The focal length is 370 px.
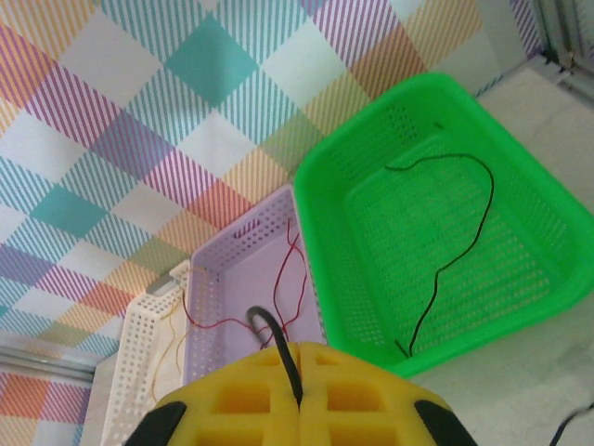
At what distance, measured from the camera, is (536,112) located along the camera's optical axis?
0.476 metres

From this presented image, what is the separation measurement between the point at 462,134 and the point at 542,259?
191 mm

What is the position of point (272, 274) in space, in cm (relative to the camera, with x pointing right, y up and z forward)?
(-3.6, -8.9, 64.9)

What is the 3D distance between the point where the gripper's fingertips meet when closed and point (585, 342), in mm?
369

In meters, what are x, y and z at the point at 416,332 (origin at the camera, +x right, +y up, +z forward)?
(0.148, -0.129, 0.434)

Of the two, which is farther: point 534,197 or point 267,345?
point 267,345

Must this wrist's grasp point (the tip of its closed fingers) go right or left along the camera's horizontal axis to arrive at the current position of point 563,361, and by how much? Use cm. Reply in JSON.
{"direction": "right", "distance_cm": 25.2}

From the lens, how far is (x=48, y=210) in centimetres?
58.9

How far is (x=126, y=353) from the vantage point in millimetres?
717

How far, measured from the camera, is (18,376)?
2.750 feet

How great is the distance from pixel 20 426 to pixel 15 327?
0.721ft

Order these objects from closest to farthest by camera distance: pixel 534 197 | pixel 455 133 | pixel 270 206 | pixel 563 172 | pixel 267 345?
pixel 534 197
pixel 563 172
pixel 455 133
pixel 267 345
pixel 270 206

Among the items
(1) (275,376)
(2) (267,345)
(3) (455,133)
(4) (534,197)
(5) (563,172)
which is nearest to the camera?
(1) (275,376)

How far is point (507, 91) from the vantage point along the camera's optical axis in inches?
20.62

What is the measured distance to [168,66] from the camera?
18.35 inches

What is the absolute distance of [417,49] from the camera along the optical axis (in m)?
0.509

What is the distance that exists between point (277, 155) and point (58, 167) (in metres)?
0.330

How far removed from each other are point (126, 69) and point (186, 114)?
9.2 cm

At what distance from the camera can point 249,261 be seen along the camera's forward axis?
0.709m

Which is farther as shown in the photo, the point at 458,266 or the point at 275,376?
the point at 458,266

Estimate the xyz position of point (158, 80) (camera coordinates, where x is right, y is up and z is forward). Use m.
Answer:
(-0.177, 0.189, 0.476)

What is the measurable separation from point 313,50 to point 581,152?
0.347m

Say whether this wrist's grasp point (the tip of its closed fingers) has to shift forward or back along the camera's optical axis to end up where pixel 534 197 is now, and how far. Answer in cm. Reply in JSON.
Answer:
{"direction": "forward", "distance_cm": 25.9}

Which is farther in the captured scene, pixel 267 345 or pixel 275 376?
pixel 267 345

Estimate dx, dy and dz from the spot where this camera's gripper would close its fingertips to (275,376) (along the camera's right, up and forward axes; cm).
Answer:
(-0.5, 0.4, -1.9)

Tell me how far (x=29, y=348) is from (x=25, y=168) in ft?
1.761

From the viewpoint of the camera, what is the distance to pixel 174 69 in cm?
47.0
